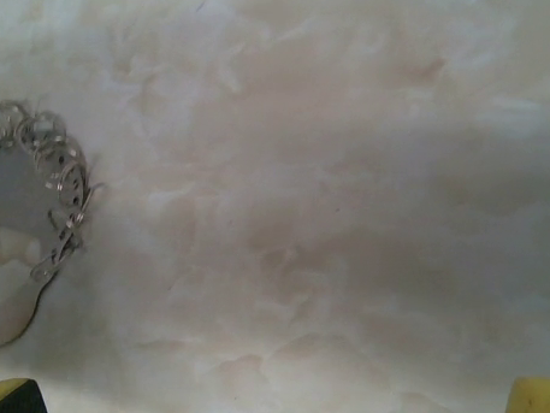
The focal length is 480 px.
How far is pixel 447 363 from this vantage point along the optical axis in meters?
0.149

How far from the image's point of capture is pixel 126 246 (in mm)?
216

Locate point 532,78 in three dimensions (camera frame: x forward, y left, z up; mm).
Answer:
(161, -87, 43)

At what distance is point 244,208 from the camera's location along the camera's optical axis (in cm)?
19.5

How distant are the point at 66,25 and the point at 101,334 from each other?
0.596 ft

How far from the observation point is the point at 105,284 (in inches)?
8.47

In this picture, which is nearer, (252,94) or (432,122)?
(432,122)

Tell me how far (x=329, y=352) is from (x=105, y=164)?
14.4 cm

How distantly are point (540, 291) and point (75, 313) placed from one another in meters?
0.192

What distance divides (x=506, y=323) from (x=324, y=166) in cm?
8.4

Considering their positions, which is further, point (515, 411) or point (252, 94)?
point (252, 94)

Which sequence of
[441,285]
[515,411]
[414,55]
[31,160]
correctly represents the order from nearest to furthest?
[515,411] < [441,285] < [414,55] < [31,160]

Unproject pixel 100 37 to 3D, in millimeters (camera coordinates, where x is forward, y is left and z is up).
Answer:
(262, 96, 93)

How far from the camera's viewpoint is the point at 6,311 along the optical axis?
0.237m

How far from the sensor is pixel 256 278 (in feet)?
0.605

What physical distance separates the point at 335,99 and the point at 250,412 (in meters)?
0.124

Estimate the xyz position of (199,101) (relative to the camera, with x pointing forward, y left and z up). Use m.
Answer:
(0.220, 0.035, 0.048)

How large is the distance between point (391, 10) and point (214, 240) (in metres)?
0.117

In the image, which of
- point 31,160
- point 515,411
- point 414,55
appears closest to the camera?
point 515,411

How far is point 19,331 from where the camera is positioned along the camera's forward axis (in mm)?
230

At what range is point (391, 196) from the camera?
6.72 inches

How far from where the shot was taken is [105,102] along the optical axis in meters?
0.247

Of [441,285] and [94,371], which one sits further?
[94,371]
